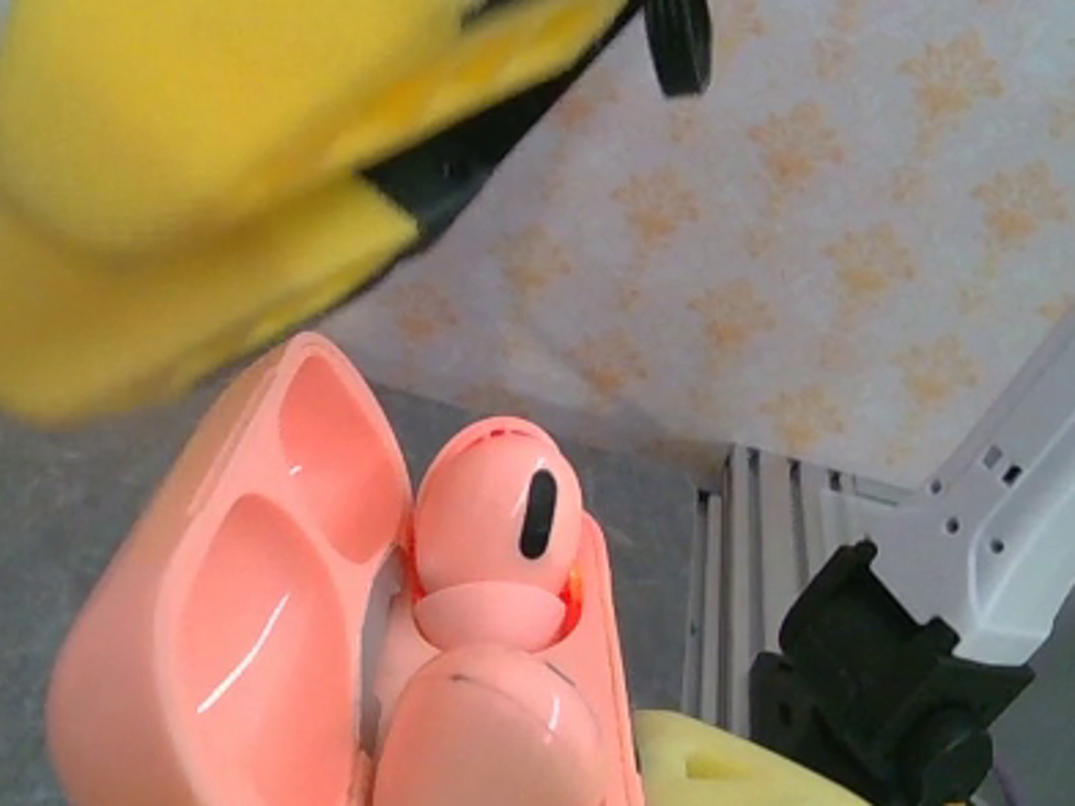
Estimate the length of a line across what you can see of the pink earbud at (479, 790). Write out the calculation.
Actual size ≈ 1.5 cm
Endpoints: (374, 790), (601, 790)
Size in the image = 601 − 374 = 227 px
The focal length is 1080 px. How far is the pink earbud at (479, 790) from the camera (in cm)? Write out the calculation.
Depth = focal length × actual size ÷ size in the image = 1080 × 1.5 ÷ 227 = 7.1 cm
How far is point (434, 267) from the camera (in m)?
0.763
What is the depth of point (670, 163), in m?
0.693
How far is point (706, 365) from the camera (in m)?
0.757
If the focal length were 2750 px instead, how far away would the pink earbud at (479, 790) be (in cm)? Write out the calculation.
Depth = focal length × actual size ÷ size in the image = 2750 × 1.5 ÷ 227 = 18.2 cm
